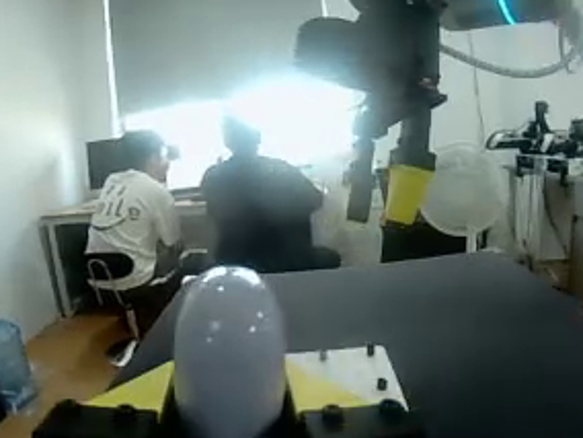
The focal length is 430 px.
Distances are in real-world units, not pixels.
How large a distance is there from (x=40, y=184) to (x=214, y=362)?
9.008 ft

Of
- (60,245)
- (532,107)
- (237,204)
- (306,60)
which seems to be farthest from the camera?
(532,107)

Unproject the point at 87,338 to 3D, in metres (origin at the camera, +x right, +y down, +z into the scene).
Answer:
(-1.151, 0.700, 2.217)

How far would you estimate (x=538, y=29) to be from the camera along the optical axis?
268.8 centimetres

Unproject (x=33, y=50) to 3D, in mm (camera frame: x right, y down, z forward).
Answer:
(-1645, -1103, 2290)

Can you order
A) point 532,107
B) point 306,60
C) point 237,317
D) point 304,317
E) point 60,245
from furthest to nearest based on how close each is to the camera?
point 532,107
point 60,245
point 304,317
point 306,60
point 237,317

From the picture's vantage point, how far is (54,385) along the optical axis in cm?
168.9

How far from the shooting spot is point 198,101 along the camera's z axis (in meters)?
2.88

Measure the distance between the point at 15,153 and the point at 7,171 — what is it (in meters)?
0.14

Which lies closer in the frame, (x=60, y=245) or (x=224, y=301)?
(x=224, y=301)

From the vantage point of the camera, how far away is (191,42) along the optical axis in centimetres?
280.2

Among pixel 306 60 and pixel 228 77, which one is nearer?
pixel 306 60

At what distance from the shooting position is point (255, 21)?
9.061 feet

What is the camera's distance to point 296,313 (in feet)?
2.26

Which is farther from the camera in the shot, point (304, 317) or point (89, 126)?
point (89, 126)

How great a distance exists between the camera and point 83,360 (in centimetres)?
194.6

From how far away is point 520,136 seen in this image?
2.20 meters

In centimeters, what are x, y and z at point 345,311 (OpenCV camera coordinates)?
(8.9, 14.7, 67.8)

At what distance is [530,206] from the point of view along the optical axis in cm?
230.9

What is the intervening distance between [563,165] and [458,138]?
113.4 centimetres

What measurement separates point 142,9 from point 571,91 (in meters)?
3.33

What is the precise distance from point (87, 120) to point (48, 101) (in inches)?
18.60

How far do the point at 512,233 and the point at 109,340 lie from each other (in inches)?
100.23
